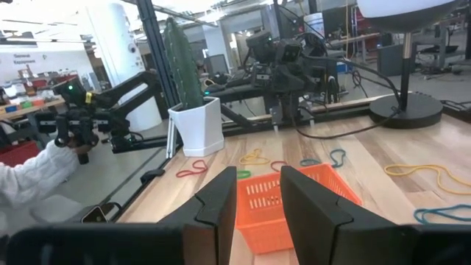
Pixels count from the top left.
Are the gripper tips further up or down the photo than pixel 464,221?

Up

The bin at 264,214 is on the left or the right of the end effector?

Right

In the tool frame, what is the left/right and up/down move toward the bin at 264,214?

Right by 0.03m, then down by 0.20m

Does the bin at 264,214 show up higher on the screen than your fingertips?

No

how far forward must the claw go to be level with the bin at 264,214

Approx. 0.21m

